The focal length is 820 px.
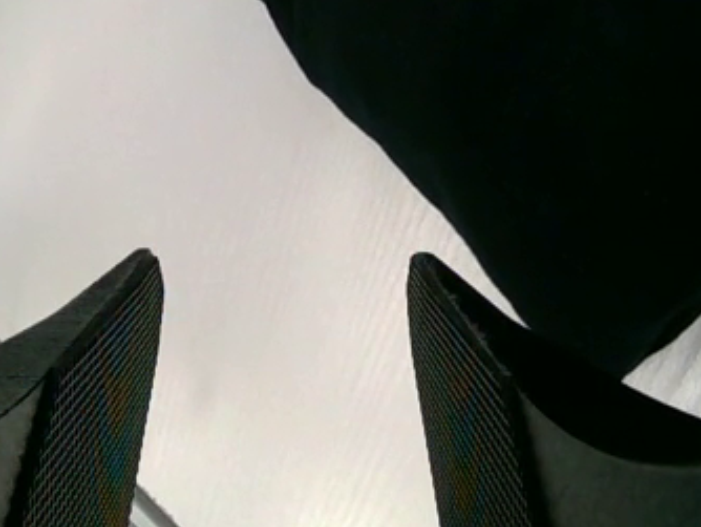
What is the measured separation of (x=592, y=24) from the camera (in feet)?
0.576

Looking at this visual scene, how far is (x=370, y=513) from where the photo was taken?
0.960 feet

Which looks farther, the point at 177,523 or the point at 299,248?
the point at 177,523

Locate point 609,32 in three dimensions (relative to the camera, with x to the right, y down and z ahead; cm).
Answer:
(5.5, -4.9, 17.4)

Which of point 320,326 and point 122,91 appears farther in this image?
point 122,91

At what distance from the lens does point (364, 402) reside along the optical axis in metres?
0.287

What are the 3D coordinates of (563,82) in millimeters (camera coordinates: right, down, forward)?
(47, -40, 182)

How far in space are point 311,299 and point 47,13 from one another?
0.638 ft

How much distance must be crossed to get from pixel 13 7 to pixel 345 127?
0.689 ft

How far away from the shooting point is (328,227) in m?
0.286

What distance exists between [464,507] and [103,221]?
0.288 m

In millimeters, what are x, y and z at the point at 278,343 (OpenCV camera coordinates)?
(-27, 29, 307)

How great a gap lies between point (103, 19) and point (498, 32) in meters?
0.217

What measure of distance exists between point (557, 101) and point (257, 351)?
168mm

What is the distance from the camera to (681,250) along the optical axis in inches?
7.18

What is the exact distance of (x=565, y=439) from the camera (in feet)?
0.238

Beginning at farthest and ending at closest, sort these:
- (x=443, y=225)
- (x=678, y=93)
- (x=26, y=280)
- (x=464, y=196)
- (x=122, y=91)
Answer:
1. (x=26, y=280)
2. (x=122, y=91)
3. (x=443, y=225)
4. (x=464, y=196)
5. (x=678, y=93)

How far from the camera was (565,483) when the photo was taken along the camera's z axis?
0.220 ft

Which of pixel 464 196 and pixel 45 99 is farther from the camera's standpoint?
pixel 45 99

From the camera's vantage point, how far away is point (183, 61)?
1.039ft

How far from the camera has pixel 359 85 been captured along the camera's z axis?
21.4 cm

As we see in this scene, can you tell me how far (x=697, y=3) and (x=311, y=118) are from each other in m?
0.145

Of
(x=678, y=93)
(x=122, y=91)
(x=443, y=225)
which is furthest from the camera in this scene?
(x=122, y=91)
